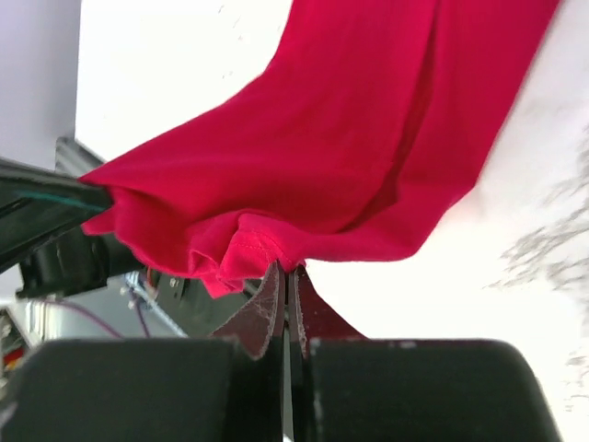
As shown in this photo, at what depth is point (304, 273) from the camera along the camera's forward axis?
133 mm

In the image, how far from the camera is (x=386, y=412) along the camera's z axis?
3.0cm

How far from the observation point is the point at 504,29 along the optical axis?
214 mm

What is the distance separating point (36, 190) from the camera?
178 millimetres

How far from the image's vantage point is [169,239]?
20.9cm

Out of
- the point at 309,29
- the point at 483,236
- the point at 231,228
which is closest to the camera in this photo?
the point at 231,228

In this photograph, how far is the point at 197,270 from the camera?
19.9 centimetres

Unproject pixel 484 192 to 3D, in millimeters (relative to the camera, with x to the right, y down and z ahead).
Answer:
(128, -19, 239)

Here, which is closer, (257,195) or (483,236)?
(257,195)

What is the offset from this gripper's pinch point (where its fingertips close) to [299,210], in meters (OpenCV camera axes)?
(0.006, -0.028, 0.084)

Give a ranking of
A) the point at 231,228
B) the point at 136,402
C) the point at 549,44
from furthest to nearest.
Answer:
1. the point at 549,44
2. the point at 231,228
3. the point at 136,402

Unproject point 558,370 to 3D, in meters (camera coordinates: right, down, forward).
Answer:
(0.169, 0.095, 0.227)

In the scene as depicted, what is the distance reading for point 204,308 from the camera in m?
0.438

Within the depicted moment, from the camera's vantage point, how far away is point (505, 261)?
0.778 feet

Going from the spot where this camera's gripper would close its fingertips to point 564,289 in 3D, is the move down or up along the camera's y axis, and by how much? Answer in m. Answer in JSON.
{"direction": "down", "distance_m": 0.021}

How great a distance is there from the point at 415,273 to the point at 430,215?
6.5 centimetres

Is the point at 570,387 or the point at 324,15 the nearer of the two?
the point at 570,387

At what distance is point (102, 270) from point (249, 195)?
1.012 feet

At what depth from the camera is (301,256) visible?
14.1cm

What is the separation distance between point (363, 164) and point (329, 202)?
0.035 metres

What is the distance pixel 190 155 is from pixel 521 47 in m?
0.204

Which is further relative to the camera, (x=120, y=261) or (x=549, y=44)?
(x=120, y=261)

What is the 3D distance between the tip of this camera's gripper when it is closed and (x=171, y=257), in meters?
0.090

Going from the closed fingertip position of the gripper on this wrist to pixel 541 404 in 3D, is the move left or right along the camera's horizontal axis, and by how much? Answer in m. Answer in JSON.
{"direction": "right", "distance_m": 0.023}

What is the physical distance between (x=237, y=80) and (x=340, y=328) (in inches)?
12.98

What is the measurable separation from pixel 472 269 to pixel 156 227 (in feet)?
0.692

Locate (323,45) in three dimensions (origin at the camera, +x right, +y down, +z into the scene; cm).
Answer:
(2.2, -12.6, 25.6)
